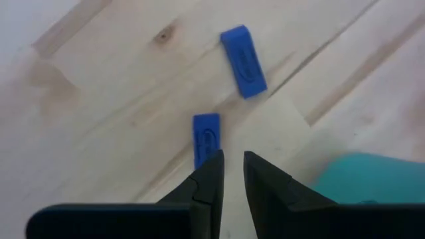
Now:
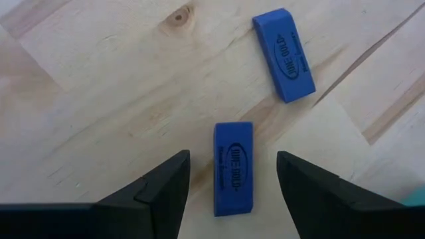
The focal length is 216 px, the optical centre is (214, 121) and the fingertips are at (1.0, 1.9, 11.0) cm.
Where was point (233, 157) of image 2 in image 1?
[206, 138]
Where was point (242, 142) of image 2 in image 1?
[212, 128]
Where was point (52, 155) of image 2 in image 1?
[78, 140]
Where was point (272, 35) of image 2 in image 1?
[234, 48]
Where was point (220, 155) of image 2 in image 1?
[197, 137]
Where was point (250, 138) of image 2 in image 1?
[217, 125]
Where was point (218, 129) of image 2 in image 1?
[195, 119]
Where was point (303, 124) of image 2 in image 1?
[259, 113]
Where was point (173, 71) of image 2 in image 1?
[161, 77]
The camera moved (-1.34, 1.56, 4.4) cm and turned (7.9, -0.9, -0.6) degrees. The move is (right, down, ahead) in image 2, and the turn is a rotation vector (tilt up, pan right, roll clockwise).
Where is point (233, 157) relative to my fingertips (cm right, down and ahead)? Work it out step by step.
Same point in image 1: (206, 138)
Lens distortion: small
Corrected for the turn = (206, 138) rotated by (-7.9, 0.9, 0.6) degrees = (209, 168)
Disparity in x = 209 − 233 = -24 px
Pixels from centre = 209 − 214 = -5 px
Depth = (focal length × move right − pixels from centre × move ahead) / disparity = (216 × (-1.34) − (-5) × 4.4) / (-24) = (-289.44 − (-22)) / (-24) = -267.44 / (-24) = 11.1 cm
Right of the camera = (x − centre x) × depth / focal length = (233 − 214) × 11.1 / 216 = 1.0 cm
Down from the camera = (y − centre y) × depth / focal length = (157 − 121) × 11.1 / 216 = 1.8 cm
Offset = (right, down, depth) − fingertips = (1.0, 1.8, 11.1) − (1.0, 1.9, 11.0) = (0.0, -0.1, 0.1) cm
Would closing now pinch that exact spot? yes
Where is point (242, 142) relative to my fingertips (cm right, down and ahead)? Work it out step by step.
Same point in image 1: (212, 128)
Lens distortion: small
Corrected for the turn = (212, 128) rotated by (-7.9, 0.9, 0.6) degrees = (215, 158)
Disparity in x = 215 − 242 = -27 px
Pixels from centre = 215 − 214 = 1 px
Depth = (focal length × move right − pixels from centre × move ahead) / disparity = (216 × (-1.34) − 1 × 4.4) / (-27) = (-289.44 − 4.4) / (-27) = -293.84 / (-27) = 10.9 cm
Right of the camera = (x − centre x) × depth / focal length = (242 − 214) × 10.9 / 216 = 1.4 cm
Down from the camera = (y − centre y) × depth / focal length = (142 − 121) × 10.9 / 216 = 1.1 cm
Offset = (right, down, depth) − fingertips = (1.4, 1.1, 10.9) − (1.0, 1.9, 11.0) = (0.4, -0.8, -0.1) cm
Would closing now pinch that exact spot? yes
